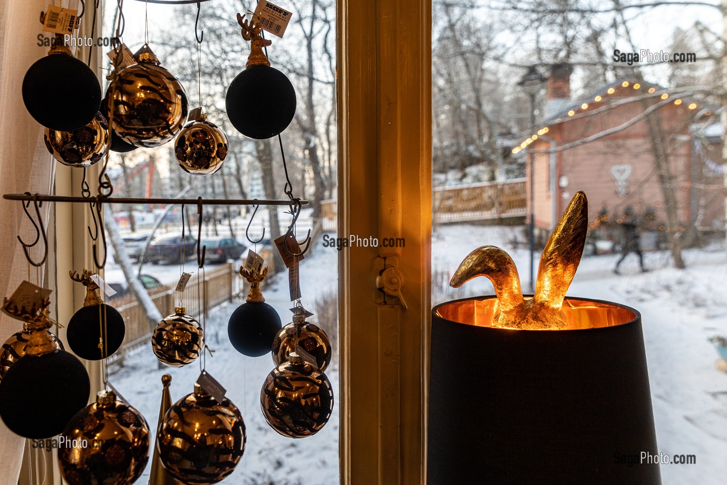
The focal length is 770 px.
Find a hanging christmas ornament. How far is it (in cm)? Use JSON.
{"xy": [259, 91], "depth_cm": 82.3}
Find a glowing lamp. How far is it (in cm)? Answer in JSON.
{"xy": [539, 378], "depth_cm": 82.2}
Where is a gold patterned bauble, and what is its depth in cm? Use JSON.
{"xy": [147, 102], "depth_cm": 74.5}
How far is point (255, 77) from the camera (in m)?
0.829
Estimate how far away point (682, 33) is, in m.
1.112
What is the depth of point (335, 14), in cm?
116.2
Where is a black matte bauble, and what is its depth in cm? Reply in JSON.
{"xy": [61, 92], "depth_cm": 75.8}
